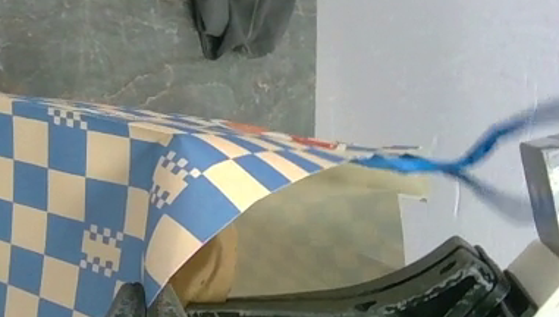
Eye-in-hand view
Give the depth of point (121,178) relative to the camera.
6.0 inches
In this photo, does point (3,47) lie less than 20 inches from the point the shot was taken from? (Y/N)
Y
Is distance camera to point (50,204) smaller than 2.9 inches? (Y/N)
N
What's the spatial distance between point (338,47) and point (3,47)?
21.2 inches
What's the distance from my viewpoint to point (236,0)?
26.1 inches
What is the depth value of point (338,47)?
35.1 inches
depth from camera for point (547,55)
30.6 inches
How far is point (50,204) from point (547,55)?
28.2 inches
